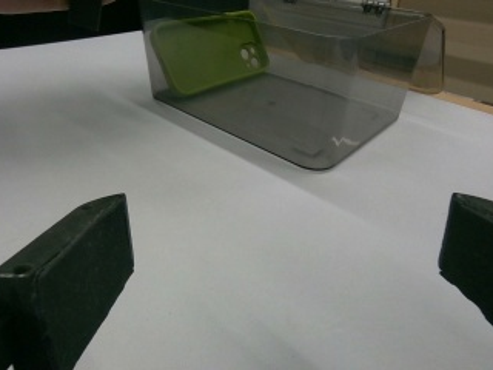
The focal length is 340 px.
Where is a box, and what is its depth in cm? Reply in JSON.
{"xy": [295, 71], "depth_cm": 22.6}
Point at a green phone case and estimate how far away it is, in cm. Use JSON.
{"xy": [208, 48], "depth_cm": 27.1}
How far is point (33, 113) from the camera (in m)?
0.322
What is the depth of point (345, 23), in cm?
35.6
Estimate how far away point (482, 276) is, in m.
0.080
